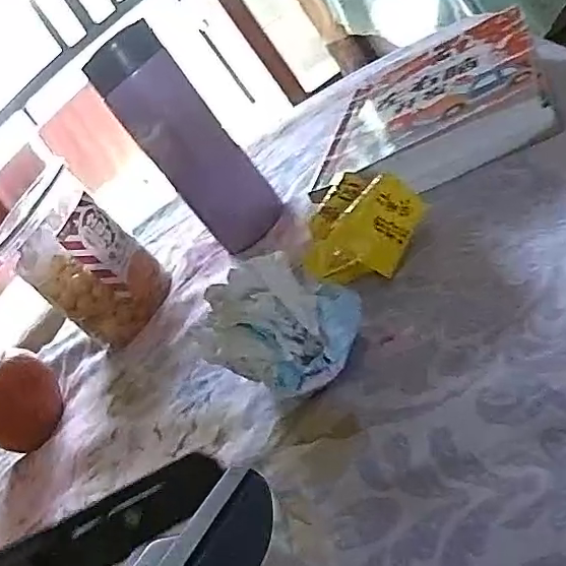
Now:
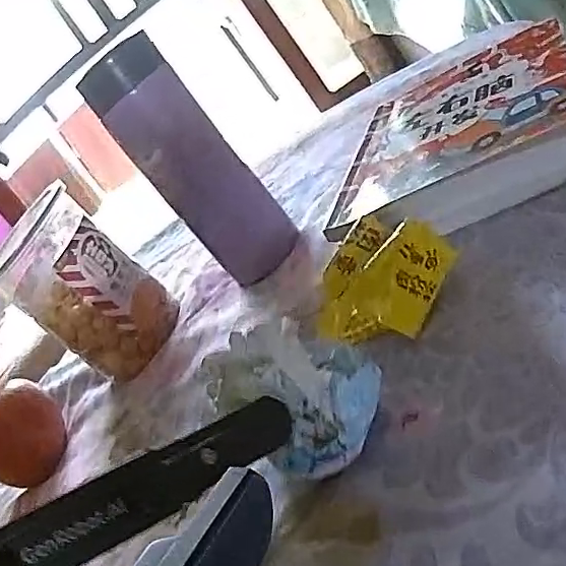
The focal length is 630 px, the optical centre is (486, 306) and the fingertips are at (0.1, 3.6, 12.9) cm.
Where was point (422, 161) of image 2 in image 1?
[396, 131]
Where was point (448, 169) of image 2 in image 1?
[419, 135]
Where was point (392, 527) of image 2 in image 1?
[370, 422]
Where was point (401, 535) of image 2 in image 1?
[378, 426]
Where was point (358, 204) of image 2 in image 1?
[339, 170]
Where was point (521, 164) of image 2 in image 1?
[483, 129]
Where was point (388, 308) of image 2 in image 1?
[367, 249]
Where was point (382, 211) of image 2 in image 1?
[361, 172]
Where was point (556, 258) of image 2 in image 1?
[513, 205]
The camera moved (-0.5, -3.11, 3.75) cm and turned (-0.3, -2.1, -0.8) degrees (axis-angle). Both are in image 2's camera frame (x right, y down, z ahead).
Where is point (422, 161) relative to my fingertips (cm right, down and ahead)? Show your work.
In image 1: (396, 131)
Lens distortion: too large to triangulate
Estimated depth ~ 35.0 cm
Right of the camera ~ -3.7 cm
Down from the camera ~ -8.3 cm
From the fingertips = (right, down, depth) - fingertips = (-3.7, -8.3, 35.0) - (0.1, 3.6, 12.9) = (-3.8, -11.9, 22.1) cm
Between the fingers? no
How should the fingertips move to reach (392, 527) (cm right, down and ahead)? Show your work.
In image 1: (370, 422)
Lens distortion: noticeable, but triangulation still works here
Without the rotation = (370, 422) rotated by (0.3, 2.1, 0.8) degrees = (392, 416)
Parallax in y = 416 - 527 = -111 px
Pixels from centre = 416 - 306 = 110 px
Depth = (focal length * move down - pixels from centre * move ahead) / parallax = (630 * (-3.11) - 110 * 3.75) / (-111) = (-1959.3 - 412.5) / (-111) = -2371.8 / (-111) = 21.4 cm
Right of the camera ~ -3.4 cm
Down from the camera ~ 7.9 cm
From the fingertips = (right, down, depth) - fingertips = (-3.4, 7.9, 21.4) - (0.1, 3.6, 12.9) = (-3.5, 4.3, 8.5) cm
Between the fingers? no
